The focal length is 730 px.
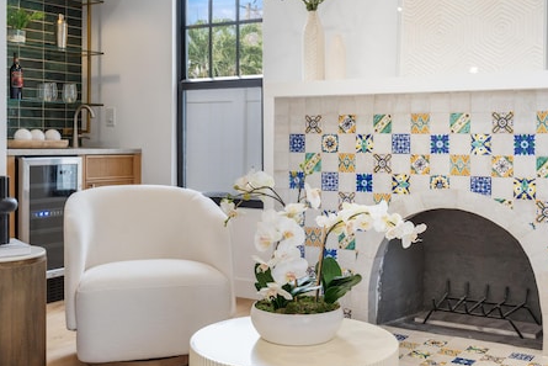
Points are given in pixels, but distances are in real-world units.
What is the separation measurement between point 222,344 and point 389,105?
2.00 meters

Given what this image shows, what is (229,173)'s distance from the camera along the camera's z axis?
4.82 meters

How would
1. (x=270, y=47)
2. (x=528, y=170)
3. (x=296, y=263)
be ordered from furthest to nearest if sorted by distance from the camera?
(x=270, y=47) → (x=528, y=170) → (x=296, y=263)

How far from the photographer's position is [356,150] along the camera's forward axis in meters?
3.88

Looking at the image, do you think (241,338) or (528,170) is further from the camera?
(528,170)

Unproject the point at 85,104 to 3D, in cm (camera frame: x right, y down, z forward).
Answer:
(-136, -57, 532)

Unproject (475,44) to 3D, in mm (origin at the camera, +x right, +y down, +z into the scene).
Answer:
(1010, -690, 3640)

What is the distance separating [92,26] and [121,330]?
2941 mm

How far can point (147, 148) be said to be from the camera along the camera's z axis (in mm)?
5063

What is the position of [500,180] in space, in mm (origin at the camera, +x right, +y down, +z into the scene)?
(1080, -12, 3478)

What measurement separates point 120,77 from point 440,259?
8.38ft

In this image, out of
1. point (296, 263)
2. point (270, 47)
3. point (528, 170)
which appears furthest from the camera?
point (270, 47)

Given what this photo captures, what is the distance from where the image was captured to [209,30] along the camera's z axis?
4.88 metres

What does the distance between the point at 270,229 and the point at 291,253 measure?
0.30ft

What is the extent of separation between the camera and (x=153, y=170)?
16.5ft

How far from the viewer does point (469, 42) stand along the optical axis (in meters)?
3.66

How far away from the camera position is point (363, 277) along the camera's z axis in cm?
386

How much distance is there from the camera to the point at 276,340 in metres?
2.13

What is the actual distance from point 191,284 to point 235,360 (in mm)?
1196

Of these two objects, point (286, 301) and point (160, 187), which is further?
point (160, 187)

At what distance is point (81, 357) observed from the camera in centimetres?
309

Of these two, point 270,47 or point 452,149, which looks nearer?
point 452,149

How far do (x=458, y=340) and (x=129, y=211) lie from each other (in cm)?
177
